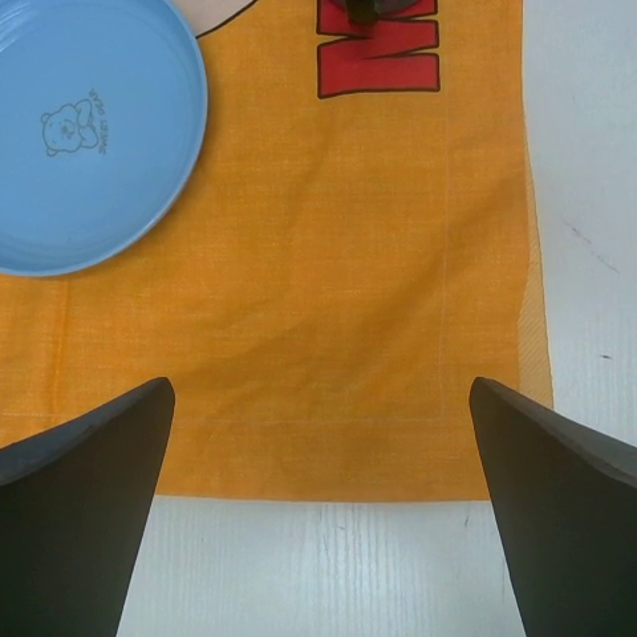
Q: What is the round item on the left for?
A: Serving or holding food.
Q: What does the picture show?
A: A blue plate sits on an orange cloth with red printing, seen between two dark gripper fingers.
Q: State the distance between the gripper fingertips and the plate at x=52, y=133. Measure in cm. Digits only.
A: 28.8
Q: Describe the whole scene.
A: An orange cloth lies on a pale tabletop, with a blue plate bearing a small bear drawing at the upper left. Red printing and part of a dark object are visible at the top edge. Two dark gripper fingers reach in from the lower corners.
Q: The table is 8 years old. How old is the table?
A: The table is 8 years old.
